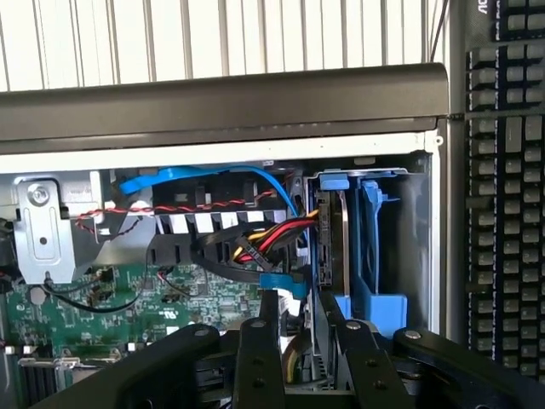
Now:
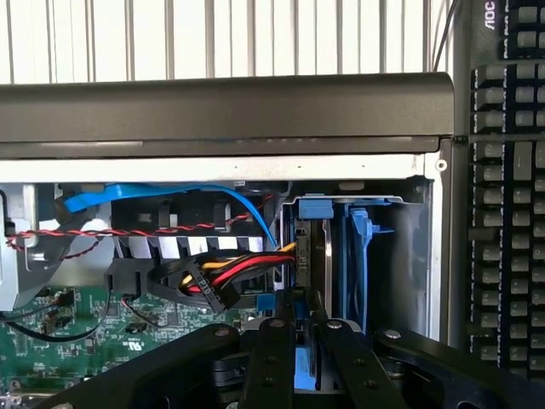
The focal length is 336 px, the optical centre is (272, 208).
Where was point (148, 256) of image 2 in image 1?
[186, 231]
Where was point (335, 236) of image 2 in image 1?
[349, 206]
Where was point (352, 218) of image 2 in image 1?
[364, 189]
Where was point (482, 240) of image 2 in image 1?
[478, 208]
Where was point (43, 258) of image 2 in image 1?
[108, 232]
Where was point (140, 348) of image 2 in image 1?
[174, 316]
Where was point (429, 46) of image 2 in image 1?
[427, 30]
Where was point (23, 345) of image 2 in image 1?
[71, 318]
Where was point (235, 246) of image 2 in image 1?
[262, 219]
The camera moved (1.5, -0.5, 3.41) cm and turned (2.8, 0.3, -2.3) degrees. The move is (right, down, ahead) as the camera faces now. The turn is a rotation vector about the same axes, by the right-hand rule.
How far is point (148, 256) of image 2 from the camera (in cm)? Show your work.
Same point in image 1: (186, 231)
Lens distortion: small
Without the rotation = (186, 231) rotated by (-2.8, -0.3, 2.3) degrees = (183, 244)
Parallax in x = 183 − 148 = 35 px
Pixels from centre = 183 − 272 = -89 px
Depth = (focal length × move right − pixels from centre × move ahead) / parallax = (336 × 1.5 − (-89) × 3.41) / 35 = (504 − (-303.49)) / 35 = 807.49 / 35 = 23.1 cm
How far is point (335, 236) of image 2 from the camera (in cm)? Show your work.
Same point in image 1: (349, 206)
Lens distortion: small
Without the rotation = (349, 206) rotated by (-2.8, -0.3, 2.3) degrees = (347, 225)
Parallax in x = 347 − 335 = 12 px
Pixels from centre = 347 − 272 = 75 px
Depth = (focal length × move right − pixels from centre × move ahead) / parallax = (336 × 1.5 − 75 × 3.41) / 12 = (504 − 255.75) / 12 = 248.25 / 12 = 20.7 cm
